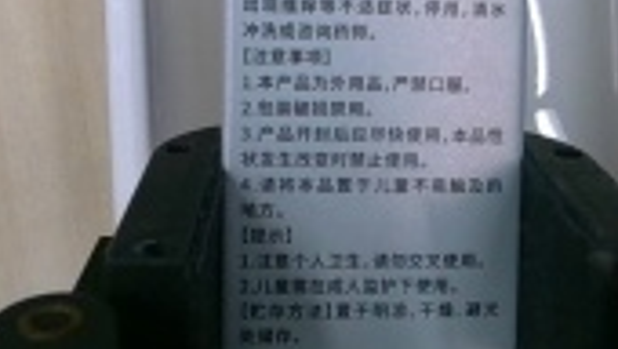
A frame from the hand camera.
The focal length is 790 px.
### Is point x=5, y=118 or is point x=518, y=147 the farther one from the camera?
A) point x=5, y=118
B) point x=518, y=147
A)

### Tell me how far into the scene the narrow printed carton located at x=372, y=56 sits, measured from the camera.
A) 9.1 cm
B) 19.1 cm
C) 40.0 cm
A)

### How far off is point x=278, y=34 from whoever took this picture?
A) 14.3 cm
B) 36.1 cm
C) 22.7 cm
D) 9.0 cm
D)

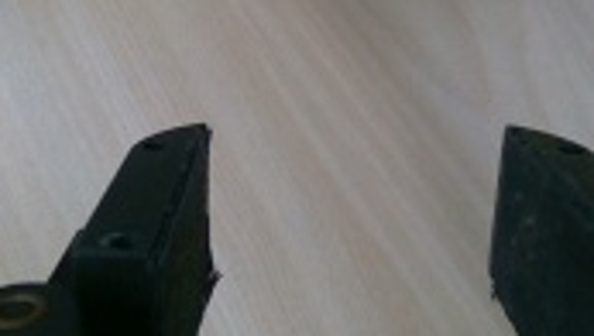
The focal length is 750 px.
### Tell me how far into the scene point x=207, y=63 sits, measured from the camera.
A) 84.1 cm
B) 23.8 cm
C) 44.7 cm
B)

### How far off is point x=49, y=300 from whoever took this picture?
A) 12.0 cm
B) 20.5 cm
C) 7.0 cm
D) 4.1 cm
C)

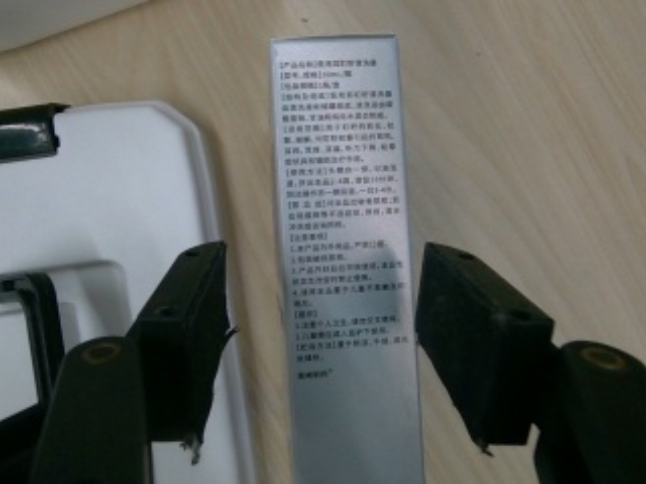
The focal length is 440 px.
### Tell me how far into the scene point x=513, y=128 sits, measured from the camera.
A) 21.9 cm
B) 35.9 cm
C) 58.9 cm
A)

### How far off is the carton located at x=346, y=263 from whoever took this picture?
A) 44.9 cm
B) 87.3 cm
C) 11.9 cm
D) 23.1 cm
C)

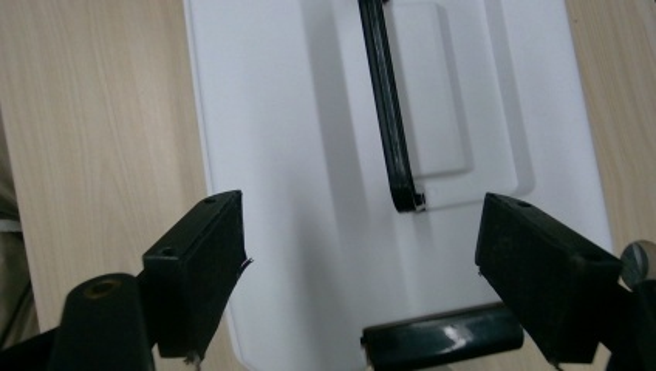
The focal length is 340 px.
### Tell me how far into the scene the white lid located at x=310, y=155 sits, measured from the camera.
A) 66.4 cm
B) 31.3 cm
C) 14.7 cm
C)

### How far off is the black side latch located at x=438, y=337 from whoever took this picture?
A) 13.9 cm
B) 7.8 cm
A)

